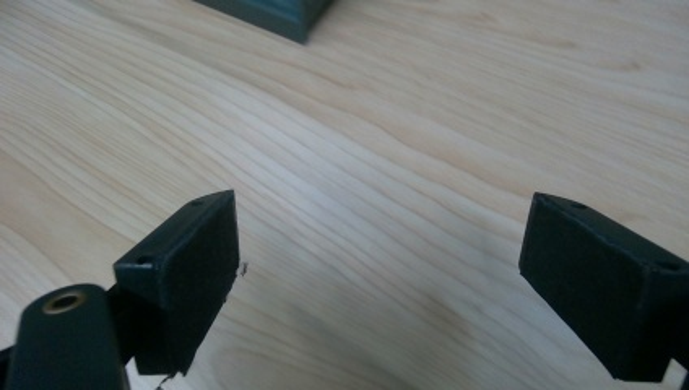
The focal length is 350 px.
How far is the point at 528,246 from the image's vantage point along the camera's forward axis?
0.092 m

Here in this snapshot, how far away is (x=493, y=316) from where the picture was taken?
0.398 ft

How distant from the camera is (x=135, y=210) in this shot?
0.471ft

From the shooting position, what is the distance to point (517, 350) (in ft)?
0.380

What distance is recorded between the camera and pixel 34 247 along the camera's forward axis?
0.135 m

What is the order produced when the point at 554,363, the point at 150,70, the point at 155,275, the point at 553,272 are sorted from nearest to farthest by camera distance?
the point at 155,275, the point at 553,272, the point at 554,363, the point at 150,70

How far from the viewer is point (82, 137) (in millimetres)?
163

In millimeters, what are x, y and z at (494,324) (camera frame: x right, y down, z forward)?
(51, 44, 120)

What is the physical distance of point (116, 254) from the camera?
0.134 metres

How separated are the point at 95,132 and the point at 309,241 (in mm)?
118

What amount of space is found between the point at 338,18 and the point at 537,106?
0.121m

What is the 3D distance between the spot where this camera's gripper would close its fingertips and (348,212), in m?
0.031

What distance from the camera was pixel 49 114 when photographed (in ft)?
0.562

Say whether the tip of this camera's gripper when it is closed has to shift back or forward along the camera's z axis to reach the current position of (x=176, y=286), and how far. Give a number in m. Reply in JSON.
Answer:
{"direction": "back", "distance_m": 0.047}

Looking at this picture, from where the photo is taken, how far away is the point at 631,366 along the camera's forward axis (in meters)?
0.065

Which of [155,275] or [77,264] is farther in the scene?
[77,264]

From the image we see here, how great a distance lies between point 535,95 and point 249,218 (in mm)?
150

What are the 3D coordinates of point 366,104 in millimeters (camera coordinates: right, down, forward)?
(11, -44, 172)

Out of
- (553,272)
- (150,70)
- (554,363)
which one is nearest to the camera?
(553,272)

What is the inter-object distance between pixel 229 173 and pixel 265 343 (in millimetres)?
73

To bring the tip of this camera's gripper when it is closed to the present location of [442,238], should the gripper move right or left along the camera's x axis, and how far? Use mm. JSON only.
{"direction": "right", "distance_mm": 29}

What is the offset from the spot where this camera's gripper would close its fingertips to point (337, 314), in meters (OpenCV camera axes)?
(-0.011, 0.035, 0.010)

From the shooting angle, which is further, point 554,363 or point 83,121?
point 83,121

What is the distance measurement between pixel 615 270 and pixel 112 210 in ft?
0.543

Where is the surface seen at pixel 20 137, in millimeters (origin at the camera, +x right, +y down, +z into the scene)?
(-151, -27, 164)

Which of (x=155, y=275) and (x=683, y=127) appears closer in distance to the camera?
(x=155, y=275)

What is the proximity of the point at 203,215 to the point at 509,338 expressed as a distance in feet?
0.343
